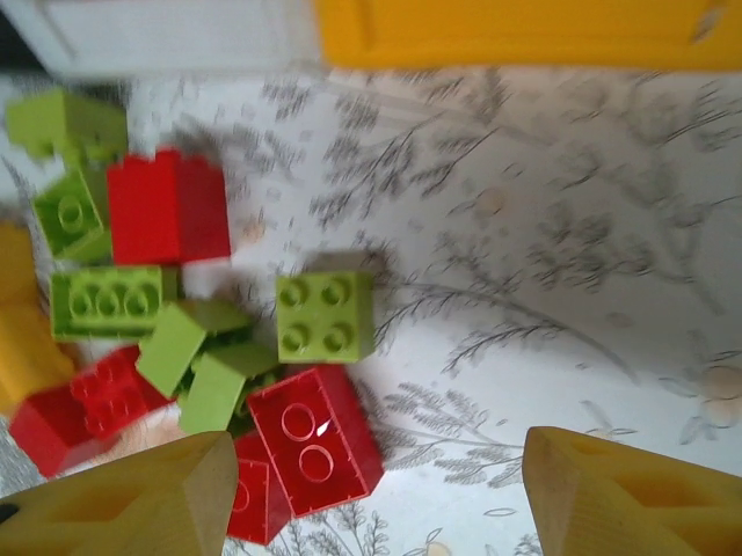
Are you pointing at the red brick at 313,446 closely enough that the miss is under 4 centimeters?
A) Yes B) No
B) No
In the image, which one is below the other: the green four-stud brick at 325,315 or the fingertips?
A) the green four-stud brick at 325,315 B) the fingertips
B) the fingertips
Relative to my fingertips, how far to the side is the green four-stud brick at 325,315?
Left by 1.8 centimeters.
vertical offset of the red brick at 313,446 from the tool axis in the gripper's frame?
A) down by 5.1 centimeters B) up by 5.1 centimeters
A) down by 5.1 centimeters
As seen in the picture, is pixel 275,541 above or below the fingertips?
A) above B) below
B) below
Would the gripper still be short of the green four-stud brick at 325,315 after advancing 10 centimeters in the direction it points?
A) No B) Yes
A) No
